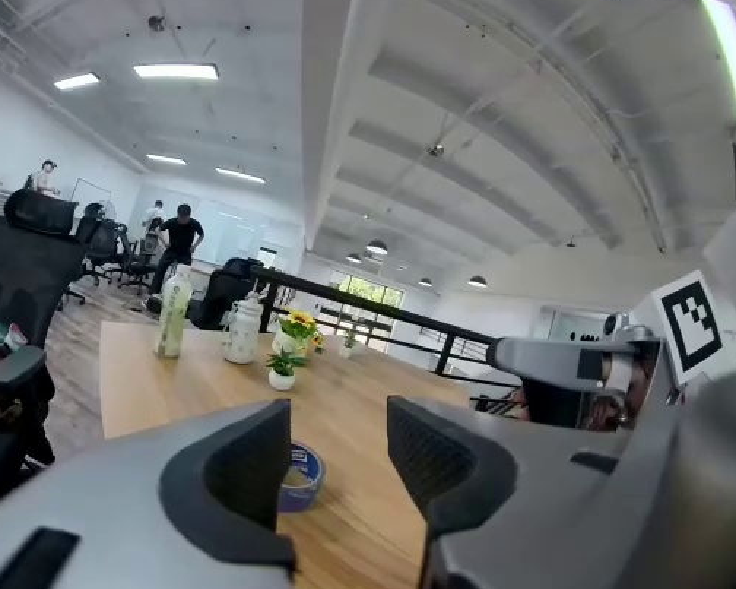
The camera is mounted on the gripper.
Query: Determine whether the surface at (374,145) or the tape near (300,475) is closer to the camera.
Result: The tape near (300,475)
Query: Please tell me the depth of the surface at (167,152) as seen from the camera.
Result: 11.5 feet
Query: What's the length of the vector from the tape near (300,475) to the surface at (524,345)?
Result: 1.0 feet
